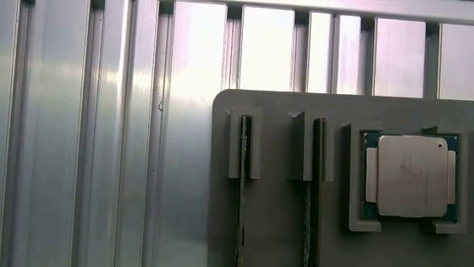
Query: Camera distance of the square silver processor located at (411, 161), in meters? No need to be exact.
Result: about 0.17 m
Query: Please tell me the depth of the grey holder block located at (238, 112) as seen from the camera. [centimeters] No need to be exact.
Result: about 17 cm
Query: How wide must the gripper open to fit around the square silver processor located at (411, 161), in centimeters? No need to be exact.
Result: about 4 cm
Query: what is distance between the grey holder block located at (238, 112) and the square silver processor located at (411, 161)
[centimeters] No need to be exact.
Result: about 9 cm
